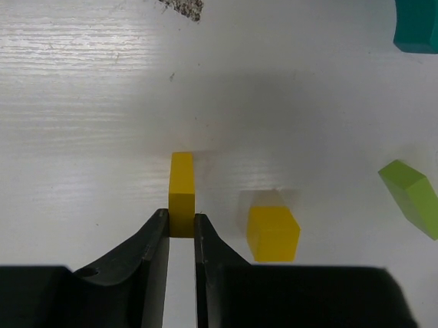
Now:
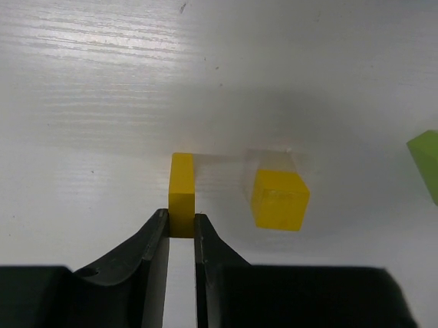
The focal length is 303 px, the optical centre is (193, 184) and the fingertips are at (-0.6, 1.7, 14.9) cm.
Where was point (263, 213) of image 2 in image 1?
[259, 248]
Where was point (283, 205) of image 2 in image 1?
[277, 241]
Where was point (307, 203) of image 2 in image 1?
[298, 238]
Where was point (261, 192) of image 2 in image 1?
[255, 229]
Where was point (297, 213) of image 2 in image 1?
[289, 247]
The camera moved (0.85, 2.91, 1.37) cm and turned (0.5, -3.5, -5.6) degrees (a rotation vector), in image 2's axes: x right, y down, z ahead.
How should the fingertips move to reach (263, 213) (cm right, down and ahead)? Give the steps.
Match in image 1: (259, 248)
Lens distortion: small
Without the rotation = (259, 248) rotated by (-0.5, 3.5, 5.6) degrees = (272, 259)
Shift in y = 259 − 213 = 46 px
Pixels from centre = 259 − 184 = 75 px
Depth = (focal length × move down − pixels from centre × move ahead) / shift = (303 × 2.91 − 75 × 1.37) / 46 = (881.73 − 102.75) / 46 = 778.98 / 46 = 16.9 cm
Right of the camera = (x − centre x) × depth / focal length = (263 − 193) × 16.9 / 303 = 3.9 cm
Down from the camera = (y − centre y) × depth / focal length = (213 − 184) × 16.9 / 303 = 1.6 cm
Offset = (right, down, depth) − fingertips = (3.9, 1.6, 16.9) − (-0.6, 1.7, 14.9) = (4.5, -0.1, 2.0) cm
Between the fingers? maybe
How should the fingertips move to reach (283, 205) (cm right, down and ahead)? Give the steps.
Match in image 1: (277, 241)
Lens distortion: small
Without the rotation = (277, 241) rotated by (-0.5, 3.5, 5.6) degrees = (291, 254)
Shift in y = 254 − 205 = 49 px
Pixels from centre = 254 − 184 = 70 px
Depth = (focal length × move down − pixels from centre × move ahead) / shift = (303 × 2.91 − 70 × 1.37) / 49 = (881.73 − 95.9) / 49 = 785.83 / 49 = 16.0 cm
Right of the camera = (x − centre x) × depth / focal length = (283 − 193) × 16.0 / 303 = 4.8 cm
Down from the camera = (y − centre y) × depth / focal length = (205 − 184) × 16.0 / 303 = 1.1 cm
Offset = (right, down, depth) − fingertips = (4.8, 1.1, 16.0) − (-0.6, 1.7, 14.9) = (5.4, -0.6, 1.1) cm
Between the fingers? no
